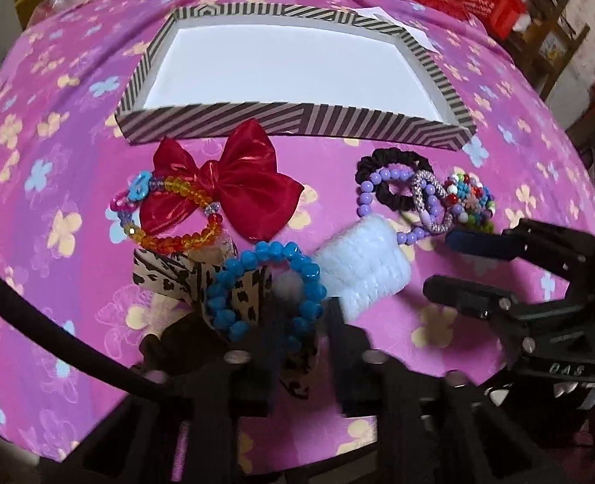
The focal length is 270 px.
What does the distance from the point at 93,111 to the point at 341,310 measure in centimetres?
29.3

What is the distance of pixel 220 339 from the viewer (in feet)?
0.425

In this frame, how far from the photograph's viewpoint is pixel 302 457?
5.09 inches

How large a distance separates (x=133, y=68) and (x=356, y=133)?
0.269m

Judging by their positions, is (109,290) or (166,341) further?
(109,290)

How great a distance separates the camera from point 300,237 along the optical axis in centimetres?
18.1

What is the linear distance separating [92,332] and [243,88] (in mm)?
240

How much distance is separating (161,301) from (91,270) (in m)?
0.061

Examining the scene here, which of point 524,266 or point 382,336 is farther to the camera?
point 524,266

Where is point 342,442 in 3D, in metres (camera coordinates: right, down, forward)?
(0.027, 0.129, 0.136)

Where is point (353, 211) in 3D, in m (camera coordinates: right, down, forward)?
(0.041, -0.022, 0.195)

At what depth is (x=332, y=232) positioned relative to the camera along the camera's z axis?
0.611ft

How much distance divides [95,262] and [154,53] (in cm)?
21.5

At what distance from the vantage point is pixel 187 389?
63mm

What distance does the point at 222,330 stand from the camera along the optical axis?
120mm

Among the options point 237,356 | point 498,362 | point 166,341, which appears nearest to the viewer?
point 237,356

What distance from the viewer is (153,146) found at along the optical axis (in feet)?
0.617

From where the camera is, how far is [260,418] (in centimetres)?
13.6

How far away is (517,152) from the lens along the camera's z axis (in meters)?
0.281

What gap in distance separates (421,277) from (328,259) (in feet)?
0.315

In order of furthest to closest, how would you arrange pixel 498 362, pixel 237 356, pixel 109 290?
1. pixel 498 362
2. pixel 109 290
3. pixel 237 356

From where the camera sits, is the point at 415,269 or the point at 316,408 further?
the point at 415,269

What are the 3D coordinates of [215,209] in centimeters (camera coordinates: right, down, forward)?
(-5.0, -2.0, 15.8)
